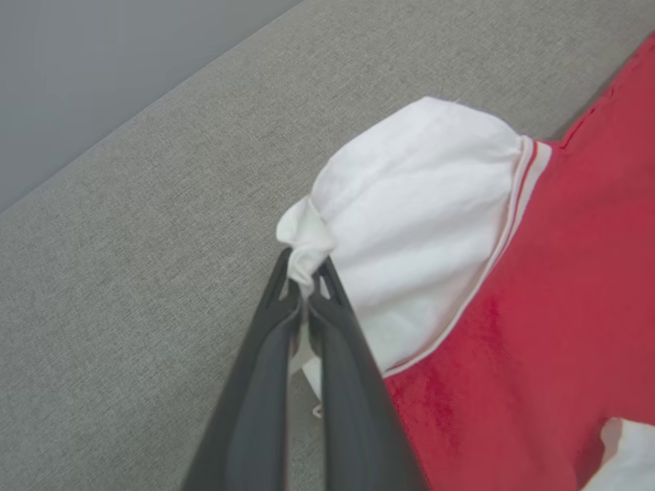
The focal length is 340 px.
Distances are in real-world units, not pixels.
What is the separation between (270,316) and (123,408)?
152 millimetres

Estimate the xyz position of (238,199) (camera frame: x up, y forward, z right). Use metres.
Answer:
(0.029, 0.204, -0.056)

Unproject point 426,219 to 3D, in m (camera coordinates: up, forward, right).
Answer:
(0.010, 0.133, 0.038)

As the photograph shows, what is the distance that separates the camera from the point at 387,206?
0.13 metres

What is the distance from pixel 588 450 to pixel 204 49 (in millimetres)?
537

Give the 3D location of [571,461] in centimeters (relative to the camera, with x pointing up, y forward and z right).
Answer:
(-10.0, 16.2, 11.3)

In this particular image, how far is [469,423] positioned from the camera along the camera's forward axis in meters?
0.17

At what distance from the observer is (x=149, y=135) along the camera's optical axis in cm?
23.1

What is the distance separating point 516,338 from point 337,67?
0.21m

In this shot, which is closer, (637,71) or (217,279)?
(217,279)

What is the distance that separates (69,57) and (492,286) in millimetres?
476

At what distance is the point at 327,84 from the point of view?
232 millimetres

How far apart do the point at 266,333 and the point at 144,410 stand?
0.14 m

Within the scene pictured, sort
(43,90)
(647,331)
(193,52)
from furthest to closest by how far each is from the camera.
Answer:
(193,52)
(43,90)
(647,331)

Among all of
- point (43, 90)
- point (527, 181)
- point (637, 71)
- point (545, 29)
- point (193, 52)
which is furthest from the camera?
point (193, 52)

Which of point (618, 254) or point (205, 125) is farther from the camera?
point (205, 125)

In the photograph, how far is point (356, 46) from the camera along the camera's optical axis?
24.5 centimetres

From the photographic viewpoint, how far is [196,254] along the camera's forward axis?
0.19 meters

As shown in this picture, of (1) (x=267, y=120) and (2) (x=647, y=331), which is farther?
(1) (x=267, y=120)

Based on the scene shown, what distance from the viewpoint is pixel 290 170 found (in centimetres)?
20.9

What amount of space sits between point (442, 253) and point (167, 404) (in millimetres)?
158

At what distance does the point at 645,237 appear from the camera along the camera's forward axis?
0.19m

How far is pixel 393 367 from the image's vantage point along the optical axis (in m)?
0.15
